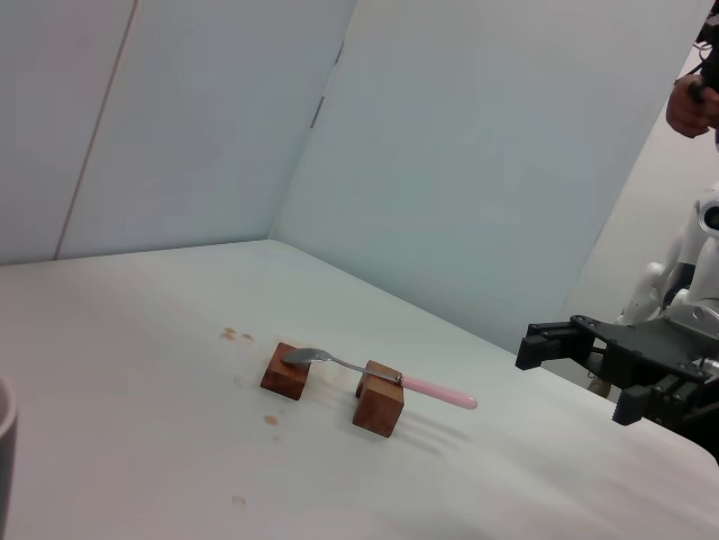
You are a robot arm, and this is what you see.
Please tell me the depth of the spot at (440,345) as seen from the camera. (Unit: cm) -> 75.4 centimetres.
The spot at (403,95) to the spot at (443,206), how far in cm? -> 14.3 centimetres.
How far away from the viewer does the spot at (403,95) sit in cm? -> 83.2 centimetres.
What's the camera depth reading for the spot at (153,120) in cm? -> 58.9 centimetres.
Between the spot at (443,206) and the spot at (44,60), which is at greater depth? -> The spot at (443,206).
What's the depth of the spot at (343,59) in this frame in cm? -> 84.3 centimetres.
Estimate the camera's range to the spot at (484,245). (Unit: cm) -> 84.5 centimetres.
